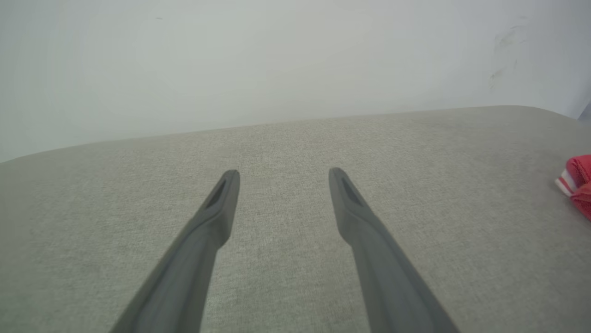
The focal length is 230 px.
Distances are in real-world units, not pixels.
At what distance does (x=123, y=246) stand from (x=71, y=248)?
4.6 centimetres

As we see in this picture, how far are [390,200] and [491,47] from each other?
64.4cm

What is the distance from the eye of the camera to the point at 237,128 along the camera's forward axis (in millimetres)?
389

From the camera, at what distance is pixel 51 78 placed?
1.453 feet

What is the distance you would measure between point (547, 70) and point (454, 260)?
89.0cm

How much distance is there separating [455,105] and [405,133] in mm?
445

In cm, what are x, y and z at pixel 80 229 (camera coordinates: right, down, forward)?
(-19.6, 6.5, 19.5)

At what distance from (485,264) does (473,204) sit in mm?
67

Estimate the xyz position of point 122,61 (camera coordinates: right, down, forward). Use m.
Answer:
(-0.358, -0.199, 0.451)

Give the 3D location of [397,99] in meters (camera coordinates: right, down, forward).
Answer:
(0.271, -0.158, 0.604)

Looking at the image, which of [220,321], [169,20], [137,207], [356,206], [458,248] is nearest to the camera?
[356,206]

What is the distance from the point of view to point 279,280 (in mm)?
159

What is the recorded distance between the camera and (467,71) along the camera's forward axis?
60.1cm

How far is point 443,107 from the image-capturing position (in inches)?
25.57

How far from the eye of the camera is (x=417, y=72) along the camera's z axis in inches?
22.65

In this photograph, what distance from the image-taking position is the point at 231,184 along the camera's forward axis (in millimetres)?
93

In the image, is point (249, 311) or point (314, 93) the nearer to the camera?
point (249, 311)

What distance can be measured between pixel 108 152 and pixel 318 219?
1.049ft

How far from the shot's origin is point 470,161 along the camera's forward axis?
0.275 m

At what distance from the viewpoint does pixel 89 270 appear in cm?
16.3

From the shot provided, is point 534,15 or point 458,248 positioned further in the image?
point 534,15

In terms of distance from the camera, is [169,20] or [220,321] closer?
[220,321]

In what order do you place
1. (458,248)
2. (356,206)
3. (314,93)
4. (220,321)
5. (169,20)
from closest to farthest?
(356,206) < (220,321) < (458,248) < (169,20) < (314,93)
